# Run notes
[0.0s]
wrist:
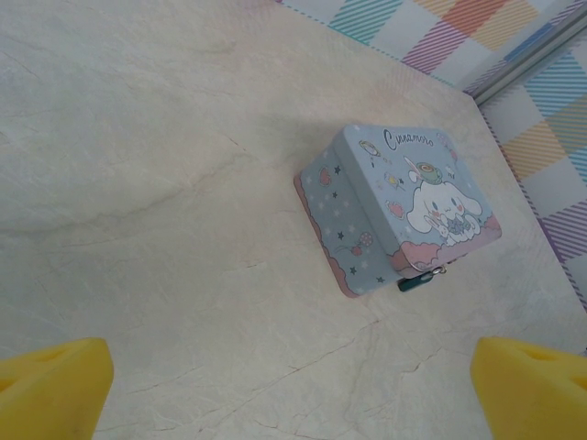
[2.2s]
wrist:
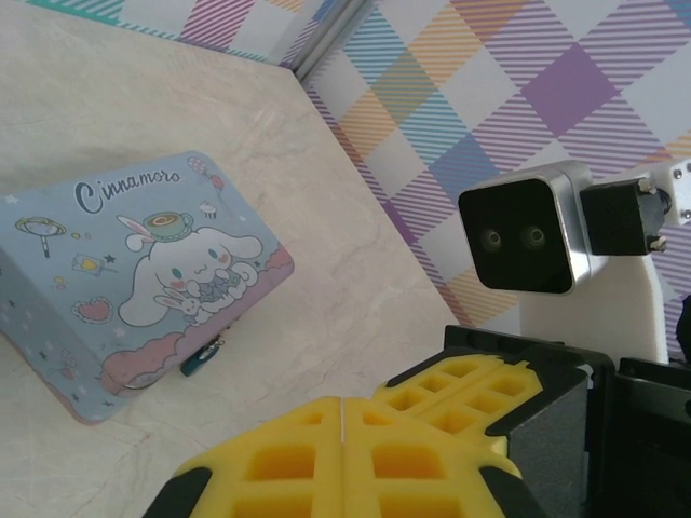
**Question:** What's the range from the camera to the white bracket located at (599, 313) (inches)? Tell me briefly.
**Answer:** Roughly 5.9 inches from the viewpoint.

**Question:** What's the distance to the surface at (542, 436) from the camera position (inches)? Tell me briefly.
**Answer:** Somewhere near 4.2 inches.

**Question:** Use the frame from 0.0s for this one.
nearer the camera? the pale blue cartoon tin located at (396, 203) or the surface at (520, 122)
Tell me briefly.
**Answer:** The pale blue cartoon tin located at (396, 203), it seems.

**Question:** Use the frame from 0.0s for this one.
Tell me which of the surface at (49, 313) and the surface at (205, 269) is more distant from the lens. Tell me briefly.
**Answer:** The surface at (205, 269) is further.

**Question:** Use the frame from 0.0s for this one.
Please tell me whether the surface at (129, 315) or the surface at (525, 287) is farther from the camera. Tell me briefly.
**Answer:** Probably the surface at (525, 287).

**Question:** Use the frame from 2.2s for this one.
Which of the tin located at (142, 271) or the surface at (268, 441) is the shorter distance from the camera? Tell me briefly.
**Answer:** Closer: the surface at (268, 441)

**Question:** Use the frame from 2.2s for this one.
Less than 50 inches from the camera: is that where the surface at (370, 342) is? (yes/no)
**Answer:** Yes.

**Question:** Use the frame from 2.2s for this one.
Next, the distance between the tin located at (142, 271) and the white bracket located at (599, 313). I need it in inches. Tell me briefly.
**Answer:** I get 9.4 inches.

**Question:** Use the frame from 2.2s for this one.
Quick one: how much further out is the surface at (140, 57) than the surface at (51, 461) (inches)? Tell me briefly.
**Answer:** My estimate is 9.5 inches.

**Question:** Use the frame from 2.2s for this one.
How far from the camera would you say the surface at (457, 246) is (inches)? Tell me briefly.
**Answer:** The surface at (457, 246) sits about 27.6 inches away.

